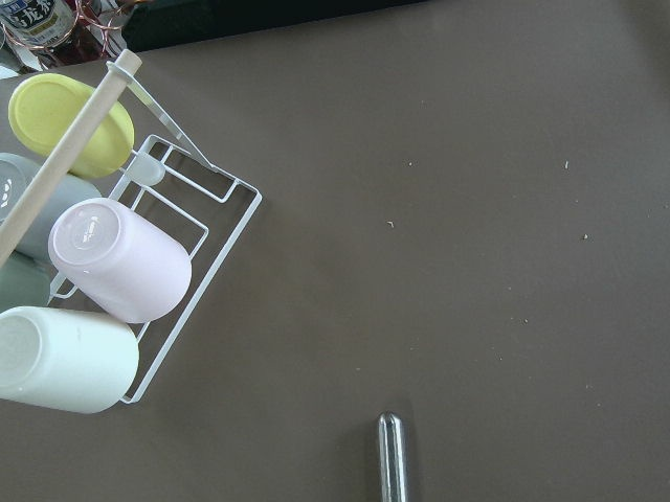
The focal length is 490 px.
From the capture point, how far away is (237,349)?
45.0 centimetres

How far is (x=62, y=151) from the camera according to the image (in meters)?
0.314

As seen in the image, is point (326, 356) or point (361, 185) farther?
point (361, 185)

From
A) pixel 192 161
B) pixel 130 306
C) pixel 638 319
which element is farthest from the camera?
pixel 192 161

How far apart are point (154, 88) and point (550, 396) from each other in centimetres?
49.1

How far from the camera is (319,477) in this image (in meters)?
0.421

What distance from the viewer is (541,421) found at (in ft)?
1.364

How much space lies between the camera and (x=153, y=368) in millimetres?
450

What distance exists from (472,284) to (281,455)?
22.9 centimetres

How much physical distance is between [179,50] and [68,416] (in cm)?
38.5

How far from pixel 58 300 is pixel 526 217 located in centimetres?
45.5

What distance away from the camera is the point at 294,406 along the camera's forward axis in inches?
17.12

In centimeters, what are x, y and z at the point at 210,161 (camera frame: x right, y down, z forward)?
(-12.6, -9.3, 49.3)

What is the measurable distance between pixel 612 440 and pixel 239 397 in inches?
12.73

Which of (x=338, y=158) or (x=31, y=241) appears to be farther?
(x=338, y=158)

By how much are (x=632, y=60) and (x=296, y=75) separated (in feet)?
1.100

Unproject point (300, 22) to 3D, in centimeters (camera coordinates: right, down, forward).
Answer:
(-3.7, -24.6, 51.7)

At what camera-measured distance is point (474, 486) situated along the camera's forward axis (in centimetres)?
40.9

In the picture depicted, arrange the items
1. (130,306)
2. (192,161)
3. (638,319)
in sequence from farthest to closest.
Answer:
(192,161), (638,319), (130,306)

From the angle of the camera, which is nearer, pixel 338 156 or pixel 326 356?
pixel 326 356

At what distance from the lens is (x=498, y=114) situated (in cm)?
47.8

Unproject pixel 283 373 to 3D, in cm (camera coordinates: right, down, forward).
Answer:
(-4.7, 10.9, 44.2)

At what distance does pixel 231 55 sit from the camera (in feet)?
1.695
